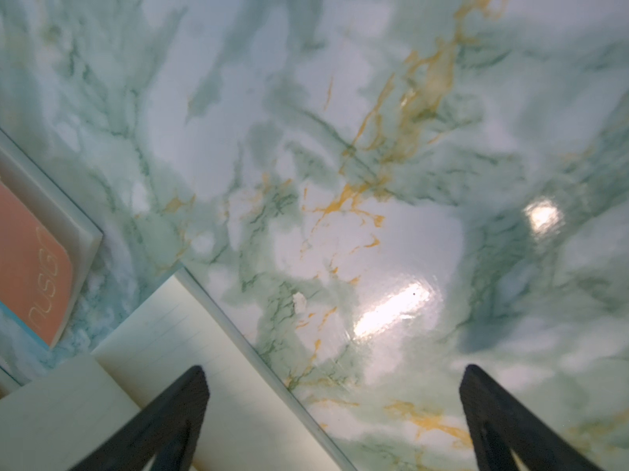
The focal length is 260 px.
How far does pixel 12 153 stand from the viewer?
0.137 metres

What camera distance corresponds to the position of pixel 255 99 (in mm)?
92

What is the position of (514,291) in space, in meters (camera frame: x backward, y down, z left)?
(-0.089, 0.018, -0.069)

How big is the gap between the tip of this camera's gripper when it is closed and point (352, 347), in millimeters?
26

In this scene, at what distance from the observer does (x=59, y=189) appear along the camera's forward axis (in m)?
0.142

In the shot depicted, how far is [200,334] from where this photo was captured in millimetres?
147

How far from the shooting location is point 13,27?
113 mm

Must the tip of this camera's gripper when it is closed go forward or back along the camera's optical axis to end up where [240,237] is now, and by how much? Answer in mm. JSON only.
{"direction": "forward", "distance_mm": 20}

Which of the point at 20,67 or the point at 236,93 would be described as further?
the point at 20,67

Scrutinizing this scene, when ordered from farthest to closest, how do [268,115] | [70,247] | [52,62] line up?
[70,247], [52,62], [268,115]

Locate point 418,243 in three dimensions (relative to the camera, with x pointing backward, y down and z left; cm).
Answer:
(-9.2, 0.2, -3.7)

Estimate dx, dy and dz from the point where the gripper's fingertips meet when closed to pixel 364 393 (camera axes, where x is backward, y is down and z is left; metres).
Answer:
(-0.030, 0.021, -0.020)

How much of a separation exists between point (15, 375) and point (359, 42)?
387 mm

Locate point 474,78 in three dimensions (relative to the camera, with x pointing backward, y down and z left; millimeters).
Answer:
(-72, -41, -45)

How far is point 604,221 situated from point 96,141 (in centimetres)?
19.3

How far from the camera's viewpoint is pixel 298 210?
10.2 cm

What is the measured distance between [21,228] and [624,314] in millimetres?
274

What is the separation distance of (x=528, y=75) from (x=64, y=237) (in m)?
0.211

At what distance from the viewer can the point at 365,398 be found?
127 mm

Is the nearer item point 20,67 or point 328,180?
point 328,180

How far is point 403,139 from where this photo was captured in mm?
83

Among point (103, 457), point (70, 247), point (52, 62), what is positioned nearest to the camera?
point (103, 457)

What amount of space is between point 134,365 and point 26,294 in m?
0.088

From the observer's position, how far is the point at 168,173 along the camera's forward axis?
0.380 feet

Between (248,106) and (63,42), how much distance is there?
0.084 meters

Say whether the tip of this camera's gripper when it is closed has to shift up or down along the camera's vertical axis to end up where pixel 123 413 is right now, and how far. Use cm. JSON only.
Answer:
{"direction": "down", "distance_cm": 5.6}
